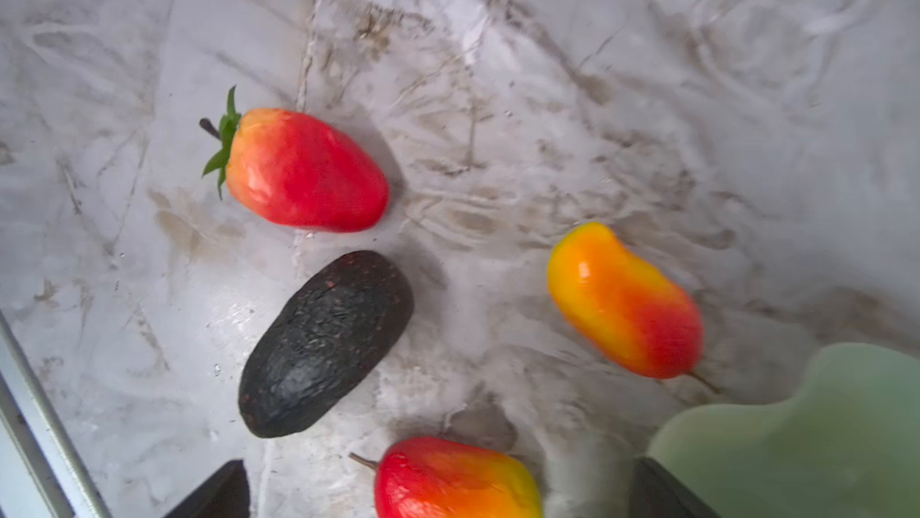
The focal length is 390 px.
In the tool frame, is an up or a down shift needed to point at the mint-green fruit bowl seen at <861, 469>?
Down

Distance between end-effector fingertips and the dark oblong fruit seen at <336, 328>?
8.0 centimetres

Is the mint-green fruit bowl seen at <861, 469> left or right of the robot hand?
Right

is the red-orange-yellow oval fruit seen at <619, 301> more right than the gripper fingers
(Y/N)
Y

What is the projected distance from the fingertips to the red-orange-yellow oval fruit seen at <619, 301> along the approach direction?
8.1 centimetres

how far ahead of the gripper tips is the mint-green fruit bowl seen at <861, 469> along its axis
6.0 centimetres

